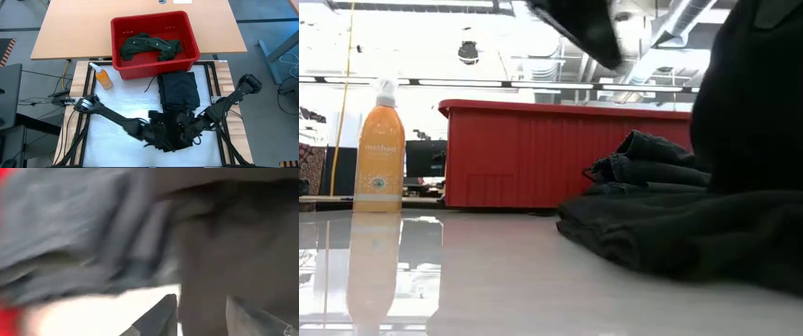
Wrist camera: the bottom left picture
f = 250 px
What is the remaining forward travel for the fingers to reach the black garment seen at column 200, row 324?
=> 9.4 cm
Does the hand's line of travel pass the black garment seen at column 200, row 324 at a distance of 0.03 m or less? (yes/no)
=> No
